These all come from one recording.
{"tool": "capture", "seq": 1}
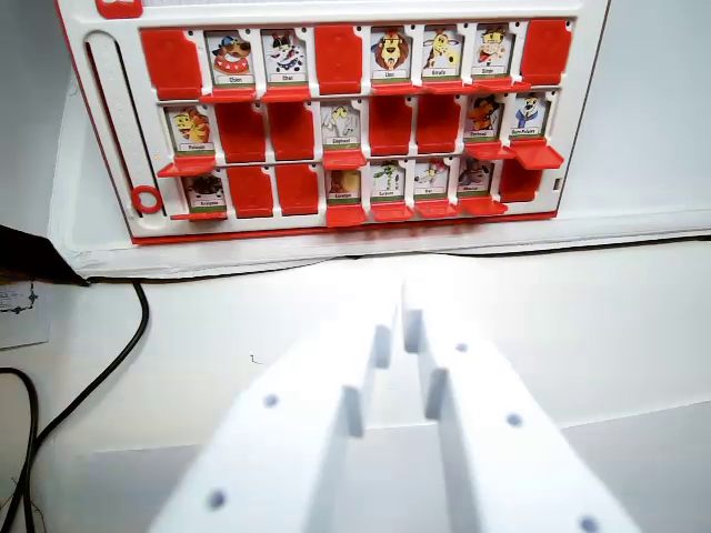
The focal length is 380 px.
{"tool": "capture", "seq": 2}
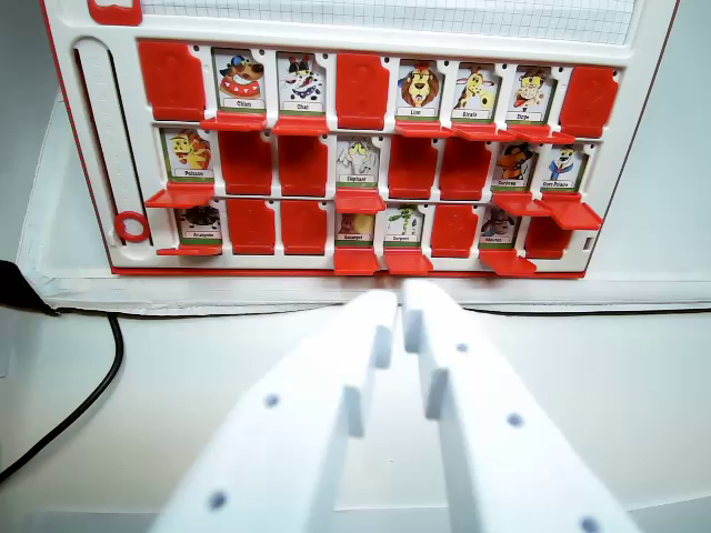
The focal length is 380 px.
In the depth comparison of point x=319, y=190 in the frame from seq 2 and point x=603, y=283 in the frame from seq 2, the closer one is point x=319, y=190 in the frame from seq 2.
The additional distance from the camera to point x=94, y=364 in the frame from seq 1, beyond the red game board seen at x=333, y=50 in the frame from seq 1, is 3.7 centimetres.
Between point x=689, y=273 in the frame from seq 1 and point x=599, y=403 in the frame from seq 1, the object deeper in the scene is point x=689, y=273 in the frame from seq 1.
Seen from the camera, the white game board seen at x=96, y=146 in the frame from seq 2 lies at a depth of 20.9 centimetres.
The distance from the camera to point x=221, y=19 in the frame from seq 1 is 21.7 centimetres.
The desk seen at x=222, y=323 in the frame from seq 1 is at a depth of 28.1 centimetres.
